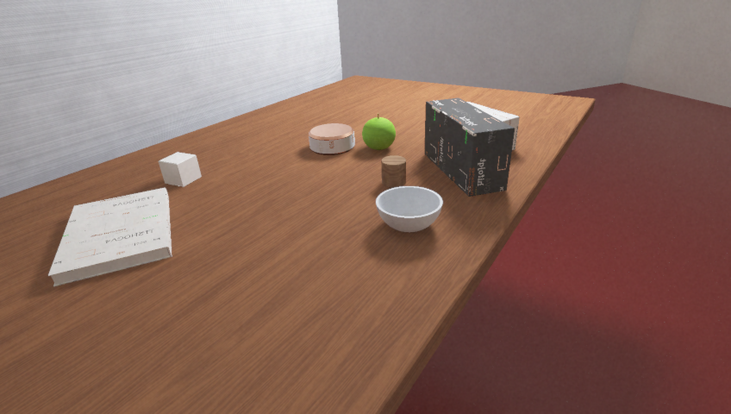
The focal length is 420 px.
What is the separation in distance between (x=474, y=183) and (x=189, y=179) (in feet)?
1.467

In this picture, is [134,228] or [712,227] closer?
[134,228]

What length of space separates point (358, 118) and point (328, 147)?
22.6 cm

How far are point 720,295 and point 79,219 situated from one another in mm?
1826

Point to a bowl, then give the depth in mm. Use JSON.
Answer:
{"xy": [409, 206], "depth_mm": 560}

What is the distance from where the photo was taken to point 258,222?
0.560 metres

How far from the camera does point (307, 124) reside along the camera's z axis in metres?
0.926

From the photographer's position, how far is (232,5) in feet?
3.270

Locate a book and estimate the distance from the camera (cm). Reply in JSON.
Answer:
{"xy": [114, 236], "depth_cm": 51.6}

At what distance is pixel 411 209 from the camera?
559mm

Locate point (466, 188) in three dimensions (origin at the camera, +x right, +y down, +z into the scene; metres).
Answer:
(0.145, -0.027, 0.599)

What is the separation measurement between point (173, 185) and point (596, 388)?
1.162m

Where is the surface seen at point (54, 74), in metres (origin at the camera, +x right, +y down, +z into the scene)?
(-0.547, -0.233, 0.737)

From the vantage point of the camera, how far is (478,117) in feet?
2.000

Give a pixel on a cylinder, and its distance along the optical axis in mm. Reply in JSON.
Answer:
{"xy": [393, 171], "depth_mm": 620}

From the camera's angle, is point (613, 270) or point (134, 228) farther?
point (613, 270)

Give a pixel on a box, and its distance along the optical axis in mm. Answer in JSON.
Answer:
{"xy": [468, 146], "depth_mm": 573}

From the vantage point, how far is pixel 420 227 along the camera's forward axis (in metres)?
0.501

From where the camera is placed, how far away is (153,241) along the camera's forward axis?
1.651ft

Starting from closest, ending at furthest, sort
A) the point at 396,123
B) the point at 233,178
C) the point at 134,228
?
the point at 134,228 < the point at 233,178 < the point at 396,123

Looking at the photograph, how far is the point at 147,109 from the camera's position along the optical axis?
0.888 metres
